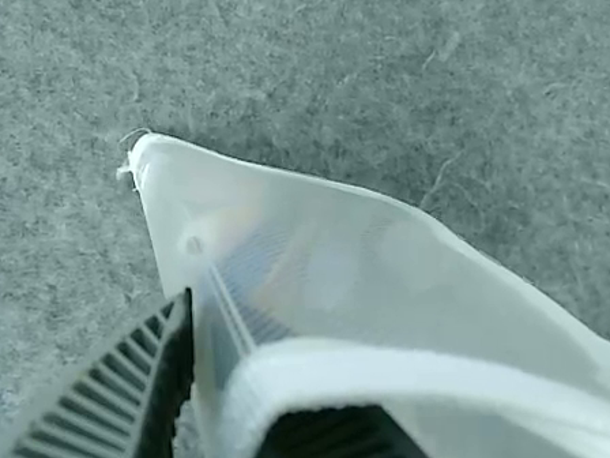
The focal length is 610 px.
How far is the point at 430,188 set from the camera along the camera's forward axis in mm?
310

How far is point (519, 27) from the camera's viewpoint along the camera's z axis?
328 millimetres

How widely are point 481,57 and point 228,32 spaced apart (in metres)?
0.129

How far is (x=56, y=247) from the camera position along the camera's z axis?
0.271 m

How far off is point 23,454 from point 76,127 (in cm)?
21.9

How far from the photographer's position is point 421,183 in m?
0.310

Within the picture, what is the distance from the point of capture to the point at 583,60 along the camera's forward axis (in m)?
0.335

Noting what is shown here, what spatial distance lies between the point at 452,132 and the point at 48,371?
0.224 meters

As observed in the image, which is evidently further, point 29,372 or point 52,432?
point 29,372

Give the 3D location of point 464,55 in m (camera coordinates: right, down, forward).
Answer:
(0.080, -0.087, 0.321)

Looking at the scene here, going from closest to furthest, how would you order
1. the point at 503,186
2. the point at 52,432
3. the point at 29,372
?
1. the point at 52,432
2. the point at 29,372
3. the point at 503,186

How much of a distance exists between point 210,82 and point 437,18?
12.0cm

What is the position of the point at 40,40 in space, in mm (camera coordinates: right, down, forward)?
(-120, -86, 275)

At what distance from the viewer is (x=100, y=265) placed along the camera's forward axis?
0.274 metres

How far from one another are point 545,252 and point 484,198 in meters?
0.042

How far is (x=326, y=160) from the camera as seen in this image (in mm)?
300

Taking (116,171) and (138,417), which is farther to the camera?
(116,171)

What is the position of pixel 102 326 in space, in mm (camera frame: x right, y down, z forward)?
(-92, 44, 273)

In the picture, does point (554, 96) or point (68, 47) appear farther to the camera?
point (554, 96)

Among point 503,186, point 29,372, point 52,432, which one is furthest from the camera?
point 503,186

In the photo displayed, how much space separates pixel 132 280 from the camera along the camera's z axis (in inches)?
10.92

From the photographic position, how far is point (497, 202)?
12.49 inches

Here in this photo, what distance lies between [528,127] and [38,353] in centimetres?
26.3
